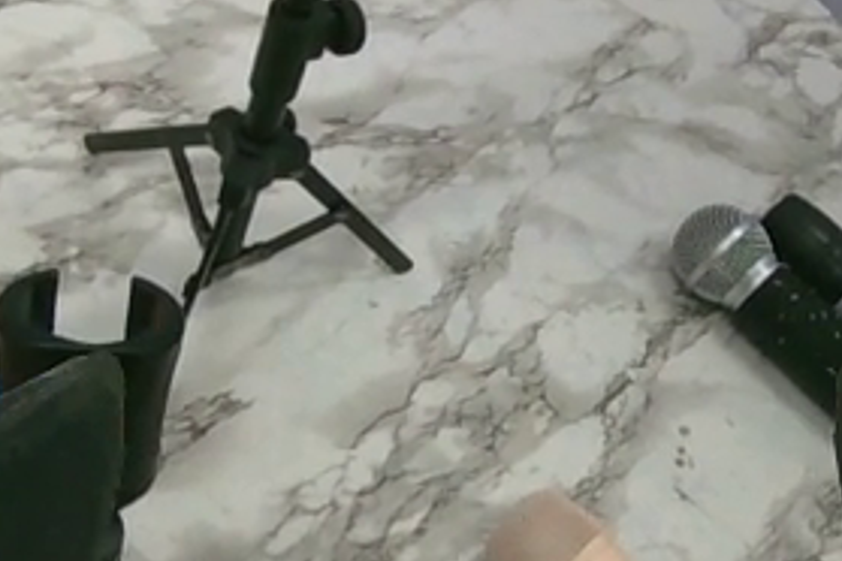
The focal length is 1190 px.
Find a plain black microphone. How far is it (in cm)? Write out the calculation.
Pixel: (725, 266)
Endpoints: (743, 335), (795, 277)
Span in pixels = sqrt((795 - 743)^2 + (335 - 277)^2) = 78 px
Physical span ≈ 4.0 cm
Depth = focal length * physical span / span in pixels = 1190 * 4.0 / 78 = 61.0 cm
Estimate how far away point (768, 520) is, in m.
0.556
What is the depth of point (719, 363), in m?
0.610
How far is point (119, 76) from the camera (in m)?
0.582
